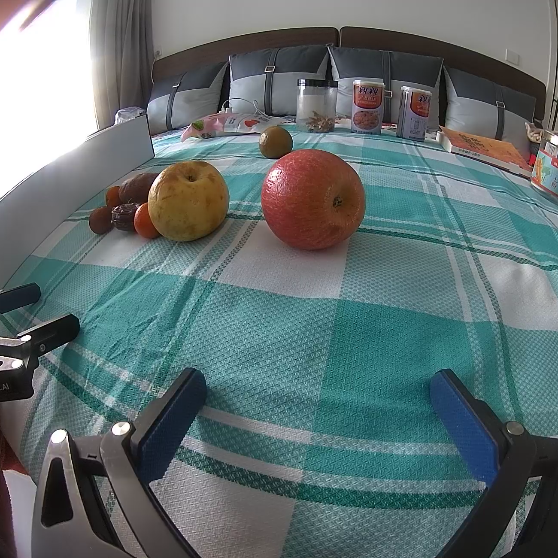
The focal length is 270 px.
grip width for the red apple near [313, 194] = 6.4 cm.
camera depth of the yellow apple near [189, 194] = 15.7 cm.
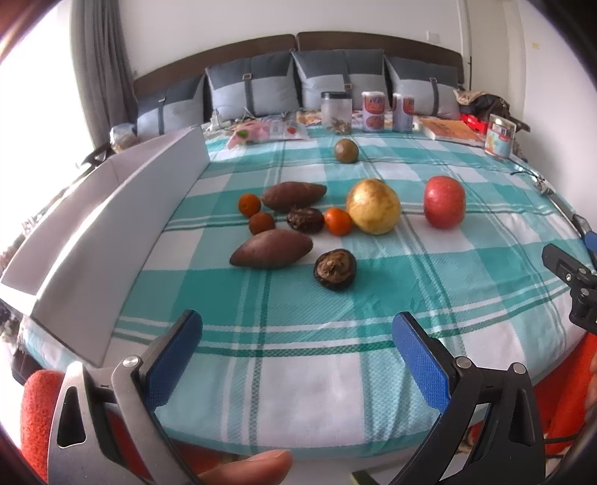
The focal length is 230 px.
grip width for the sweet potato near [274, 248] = 3.9 cm.
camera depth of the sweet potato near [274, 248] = 22.2 cm.
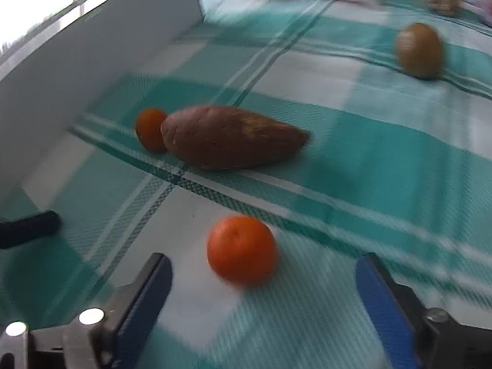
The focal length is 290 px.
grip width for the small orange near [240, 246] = 3.2 cm.
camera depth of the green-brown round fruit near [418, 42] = 19.2 cm.
